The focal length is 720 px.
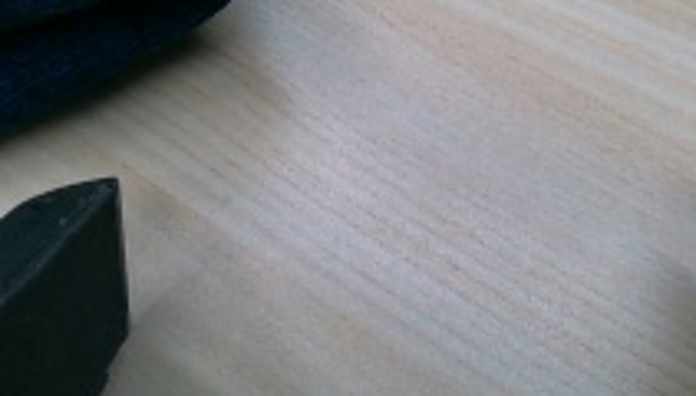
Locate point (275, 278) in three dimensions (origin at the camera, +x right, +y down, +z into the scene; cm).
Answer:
(-1.1, 1.2, 10.9)

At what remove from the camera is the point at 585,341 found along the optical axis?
104 millimetres

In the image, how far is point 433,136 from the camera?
0.118m

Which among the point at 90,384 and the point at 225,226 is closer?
the point at 90,384

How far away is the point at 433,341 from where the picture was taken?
0.343ft

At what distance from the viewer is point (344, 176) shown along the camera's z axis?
116 millimetres

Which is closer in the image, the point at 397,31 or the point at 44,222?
the point at 44,222

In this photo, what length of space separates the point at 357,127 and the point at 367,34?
0.063ft

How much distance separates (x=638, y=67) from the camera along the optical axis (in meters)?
0.123

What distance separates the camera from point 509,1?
130mm

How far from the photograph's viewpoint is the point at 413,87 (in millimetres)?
122

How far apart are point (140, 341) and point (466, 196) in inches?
2.13

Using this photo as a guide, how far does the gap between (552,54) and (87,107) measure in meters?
0.081

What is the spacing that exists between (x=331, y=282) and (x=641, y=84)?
0.208 ft

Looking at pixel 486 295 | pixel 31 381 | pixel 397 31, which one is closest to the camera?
pixel 31 381

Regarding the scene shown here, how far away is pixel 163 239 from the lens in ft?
0.367

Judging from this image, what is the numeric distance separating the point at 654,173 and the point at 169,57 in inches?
3.32

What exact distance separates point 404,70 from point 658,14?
4.8 centimetres

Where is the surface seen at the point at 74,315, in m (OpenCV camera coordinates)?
(-0.028, 0.012, 0.075)

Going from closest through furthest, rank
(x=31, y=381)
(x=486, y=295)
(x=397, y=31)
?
1. (x=31, y=381)
2. (x=486, y=295)
3. (x=397, y=31)

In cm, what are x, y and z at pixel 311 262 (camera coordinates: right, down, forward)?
(-0.5, 1.0, 11.0)

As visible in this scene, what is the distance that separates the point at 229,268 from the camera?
0.360 ft

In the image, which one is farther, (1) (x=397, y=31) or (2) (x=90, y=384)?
(1) (x=397, y=31)
